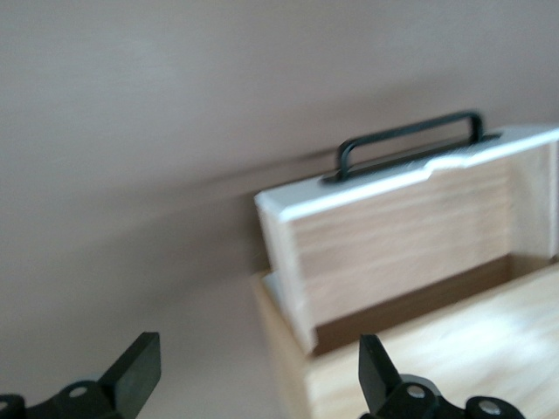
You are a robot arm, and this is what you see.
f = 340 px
1. Compute the depth of the drawer seen at (402,245) in camera coordinates. (Unit: inches)
15.4 inches
2. Compute the depth of point (372,30) in camera coordinates. (Unit: inches)
17.0 inches
3. Compute the depth of point (79,317) in camera coordinates. (Unit: inches)
16.2 inches
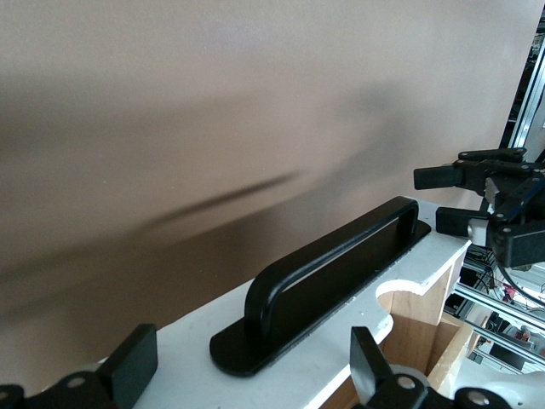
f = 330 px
4. Compute the depth of point (299,244) in camera coordinates. (Unit: inches)
17.1 inches
5. Compute the depth of the panel seen at (187,350) in camera coordinates. (Unit: inches)
6.4 inches
6. Compute the depth of point (370,344) in camera coordinates. (Unit: inches)
5.1 inches
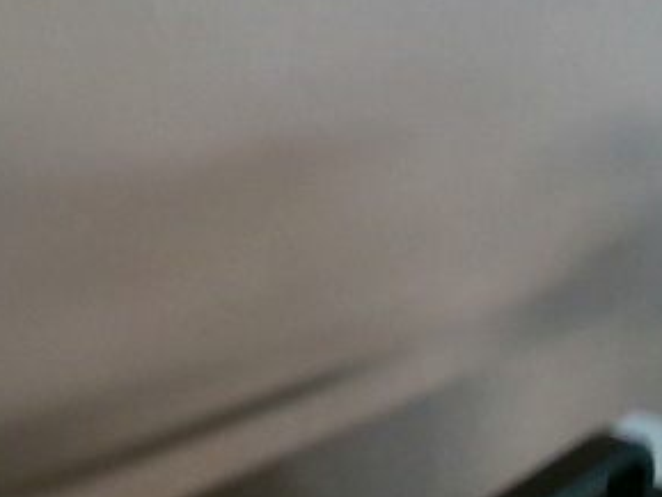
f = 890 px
7. Compute the depth of point (395,390) in camera coordinates. (Unit: inches)
16.9 inches
8. Compute the depth of point (518,17) in camera coordinates. (Unit: inches)
17.6 inches
9. Compute the depth of point (557,408) in camera coordinates. (Unit: inches)
22.1 inches
